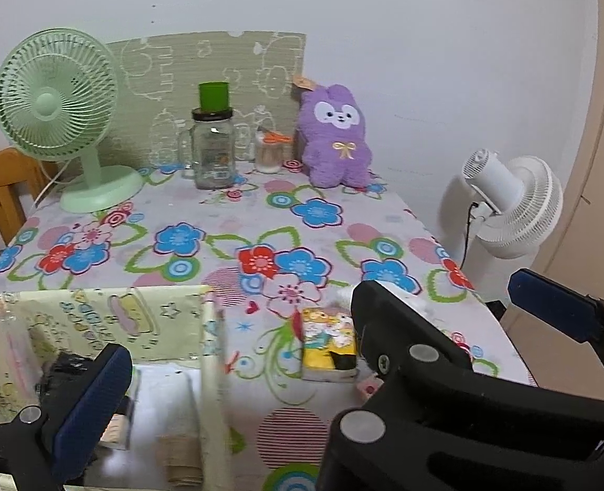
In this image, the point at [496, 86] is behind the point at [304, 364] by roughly forty-four centimetres.
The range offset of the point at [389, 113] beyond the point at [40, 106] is thirty-nine centimetres.
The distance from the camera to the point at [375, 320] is nine centimetres.
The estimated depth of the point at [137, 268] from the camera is thirty-seven centimetres.
